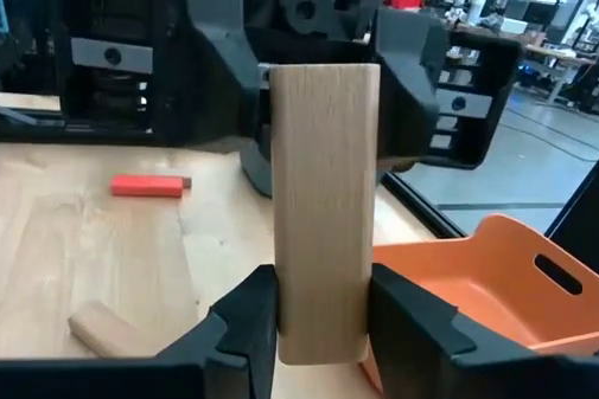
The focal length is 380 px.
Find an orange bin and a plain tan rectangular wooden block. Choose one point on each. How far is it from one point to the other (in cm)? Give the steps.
Orange bin: pixel (520, 285), depth ≈ 35.7 cm
Plain tan rectangular wooden block: pixel (324, 95), depth ≈ 8.7 cm
Offset across the image ≈ 23.4 cm
Depth offset = 35.7 − 8.7 = 27.0 cm
Total distance = √(offset across the image² + depth offset²) = √(23.4² + 27.0²) = 35.7 cm
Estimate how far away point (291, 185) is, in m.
0.09
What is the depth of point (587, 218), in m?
1.23
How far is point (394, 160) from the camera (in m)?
0.11
